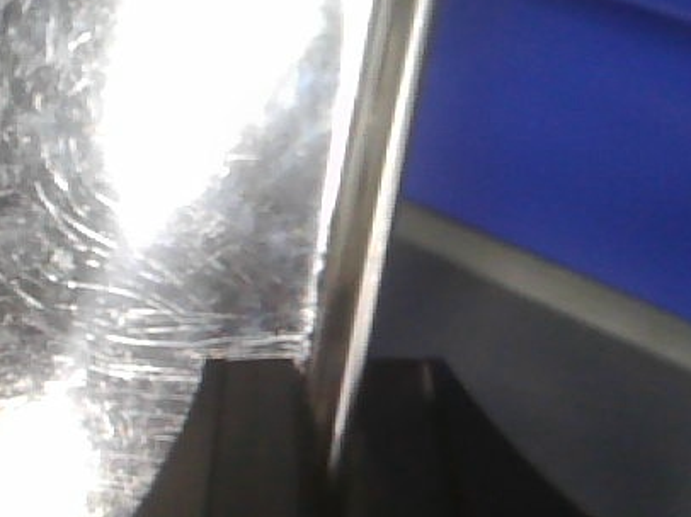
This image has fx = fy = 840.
The photo places the blue bin wall located at <622, 150> at a depth of 32 centimetres.
The z-distance from the camera to the silver tray located at <24, 150> is 15 centimetres.
From the lens, the surface at <581, 36> is about 28 centimetres away.
The depth of the surface at <628, 225> is 35 centimetres.
